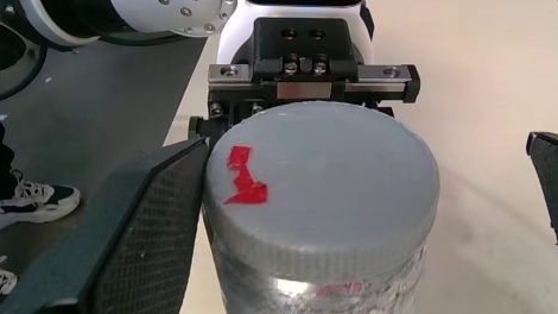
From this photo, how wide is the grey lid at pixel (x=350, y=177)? Looks like 4.3 centimetres.
